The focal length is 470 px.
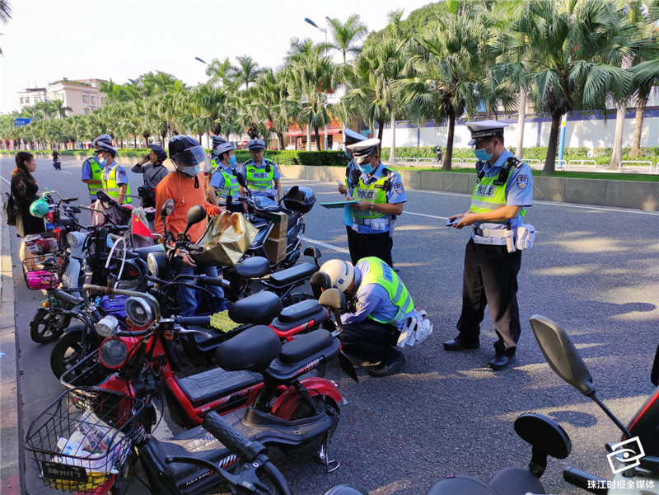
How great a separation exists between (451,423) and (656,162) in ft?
76.3

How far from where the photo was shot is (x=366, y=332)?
12.3 ft

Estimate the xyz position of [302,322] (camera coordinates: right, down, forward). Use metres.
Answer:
(-0.19, 0.55, 3.38)

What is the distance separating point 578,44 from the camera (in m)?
13.9

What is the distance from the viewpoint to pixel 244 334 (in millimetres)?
2119

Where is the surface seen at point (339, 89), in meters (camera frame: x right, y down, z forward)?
(0.74, -11.29, 33.44)

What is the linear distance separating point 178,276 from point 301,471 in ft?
4.48

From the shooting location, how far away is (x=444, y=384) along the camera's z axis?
370cm

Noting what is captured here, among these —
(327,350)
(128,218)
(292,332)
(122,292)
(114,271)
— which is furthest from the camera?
(128,218)

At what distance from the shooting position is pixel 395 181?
4.88 m

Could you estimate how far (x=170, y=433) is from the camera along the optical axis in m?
3.16

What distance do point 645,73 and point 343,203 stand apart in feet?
40.6

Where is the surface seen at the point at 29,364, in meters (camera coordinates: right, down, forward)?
(-2.71, 1.05, 4.22)

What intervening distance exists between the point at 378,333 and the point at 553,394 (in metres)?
1.36

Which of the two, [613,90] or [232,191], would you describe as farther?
[613,90]

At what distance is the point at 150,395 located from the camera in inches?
100

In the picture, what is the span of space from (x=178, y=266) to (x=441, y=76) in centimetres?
1822

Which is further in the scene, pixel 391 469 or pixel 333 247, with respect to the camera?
pixel 333 247

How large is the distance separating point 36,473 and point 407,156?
38435 mm

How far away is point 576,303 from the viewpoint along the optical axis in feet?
17.3

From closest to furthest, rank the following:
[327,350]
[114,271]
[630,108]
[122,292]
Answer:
1. [122,292]
2. [327,350]
3. [114,271]
4. [630,108]

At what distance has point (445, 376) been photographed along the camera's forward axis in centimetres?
382

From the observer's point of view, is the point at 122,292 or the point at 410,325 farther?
the point at 410,325
